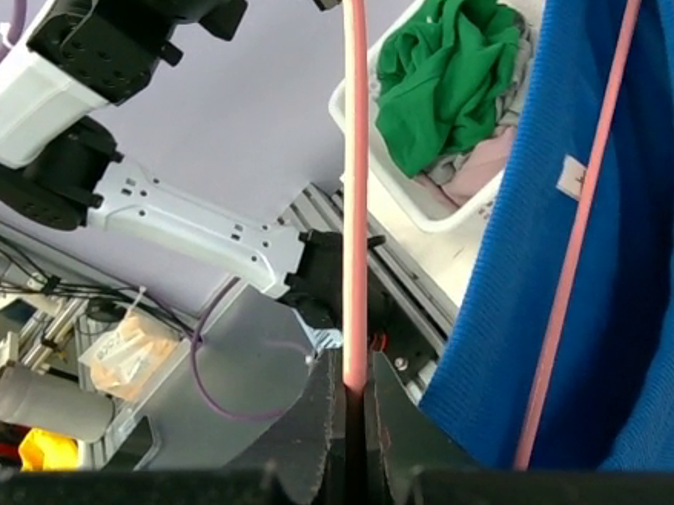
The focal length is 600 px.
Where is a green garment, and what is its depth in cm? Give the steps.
Position in the image: (447, 60)
Opposite edges: (377, 119), (521, 23)
Span in pixels = sqrt((521 - 377)^2 + (119 - 23)^2) = 173 px
Physical span: about 18.0 cm
Distance = focal length * physical span / span in pixels = 600 * 18.0 / 173 = 62.4 cm
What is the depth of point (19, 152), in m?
0.46
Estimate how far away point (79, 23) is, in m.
0.31
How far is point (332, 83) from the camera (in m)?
0.86
